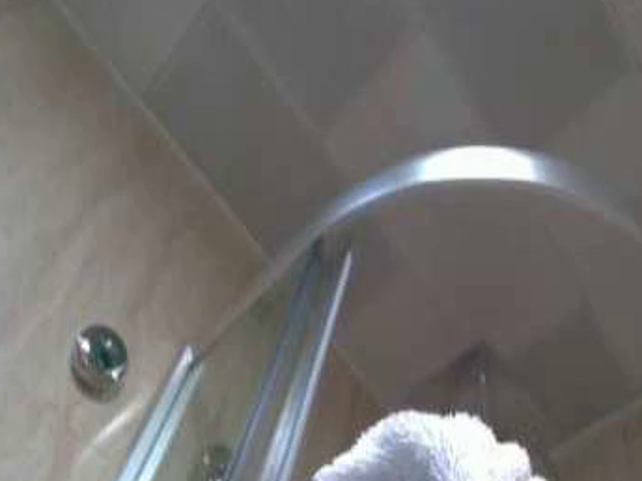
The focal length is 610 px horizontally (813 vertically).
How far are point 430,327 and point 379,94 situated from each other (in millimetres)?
441

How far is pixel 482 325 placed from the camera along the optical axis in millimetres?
1415

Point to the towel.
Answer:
[430,459]

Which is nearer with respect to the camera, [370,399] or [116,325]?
[116,325]

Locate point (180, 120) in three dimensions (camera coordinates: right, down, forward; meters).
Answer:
(-0.297, -0.192, 1.432)

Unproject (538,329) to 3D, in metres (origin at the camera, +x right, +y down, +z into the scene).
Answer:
(0.513, 0.154, 1.373)

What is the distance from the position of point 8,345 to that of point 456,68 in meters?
0.860

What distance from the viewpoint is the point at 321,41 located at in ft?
4.172

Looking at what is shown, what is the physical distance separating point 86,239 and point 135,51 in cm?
34.6

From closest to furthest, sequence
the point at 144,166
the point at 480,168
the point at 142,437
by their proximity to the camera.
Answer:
the point at 480,168
the point at 142,437
the point at 144,166

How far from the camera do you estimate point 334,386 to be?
1.512 m

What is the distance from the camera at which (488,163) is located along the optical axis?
0.878 meters

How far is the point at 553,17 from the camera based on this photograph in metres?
1.121

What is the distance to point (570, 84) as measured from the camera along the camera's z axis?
1.155 m

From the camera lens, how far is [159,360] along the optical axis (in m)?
1.212

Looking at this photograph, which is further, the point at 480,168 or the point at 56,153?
the point at 56,153

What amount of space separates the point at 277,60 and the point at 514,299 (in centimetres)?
64.9

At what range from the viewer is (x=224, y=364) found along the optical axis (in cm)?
117.3
